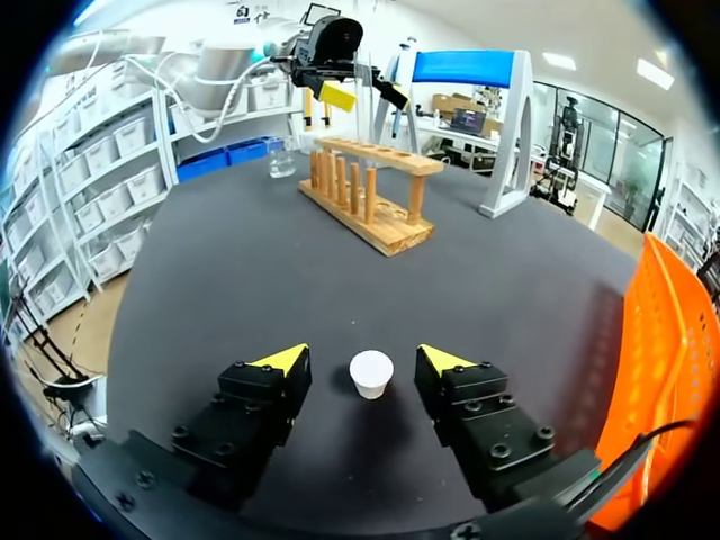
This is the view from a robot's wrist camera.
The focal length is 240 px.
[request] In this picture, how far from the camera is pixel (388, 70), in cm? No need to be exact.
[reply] 38cm
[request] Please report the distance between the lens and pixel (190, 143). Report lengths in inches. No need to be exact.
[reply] 61in
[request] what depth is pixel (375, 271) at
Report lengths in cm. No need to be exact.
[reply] 21cm
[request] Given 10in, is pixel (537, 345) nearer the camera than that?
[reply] yes
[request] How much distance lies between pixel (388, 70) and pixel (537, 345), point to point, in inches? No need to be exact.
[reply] 21in
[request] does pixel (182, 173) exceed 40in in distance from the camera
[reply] yes
